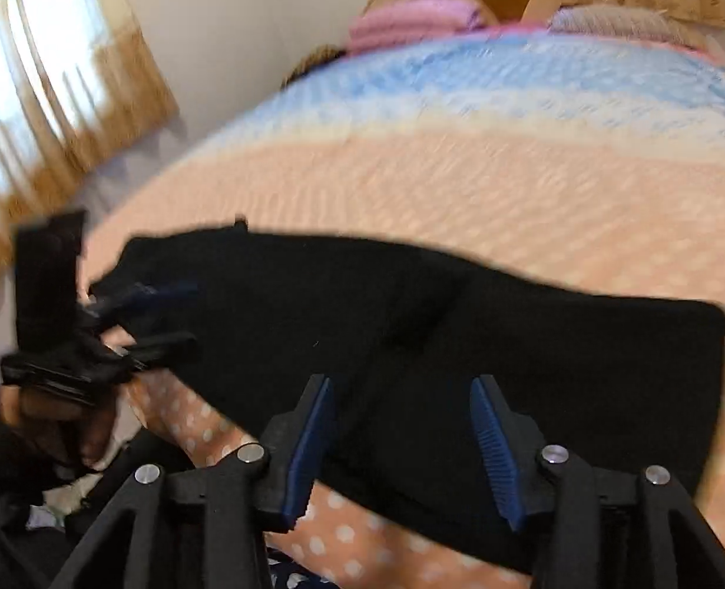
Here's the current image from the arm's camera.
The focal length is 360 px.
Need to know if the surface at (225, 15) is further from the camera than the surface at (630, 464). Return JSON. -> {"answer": true}
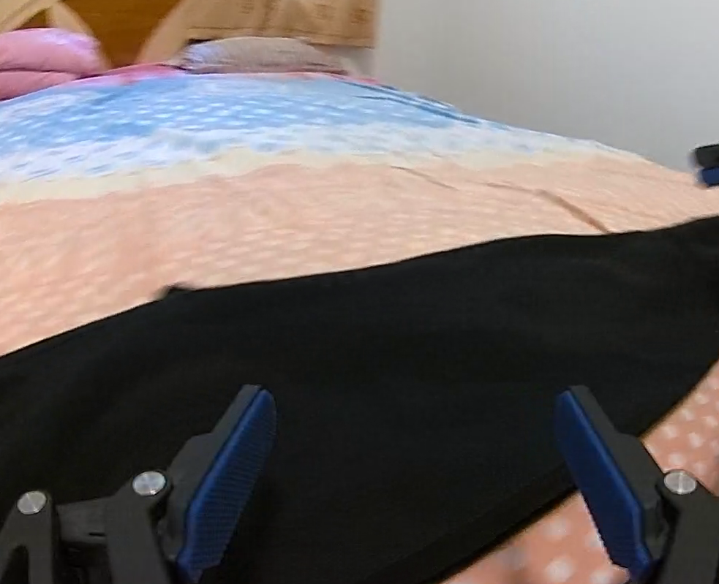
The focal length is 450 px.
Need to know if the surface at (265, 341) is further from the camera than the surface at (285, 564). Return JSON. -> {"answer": true}
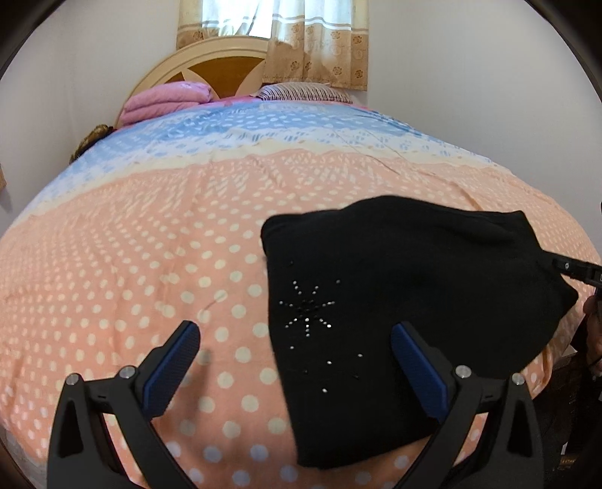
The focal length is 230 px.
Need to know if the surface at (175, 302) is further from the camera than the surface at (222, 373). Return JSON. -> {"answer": true}
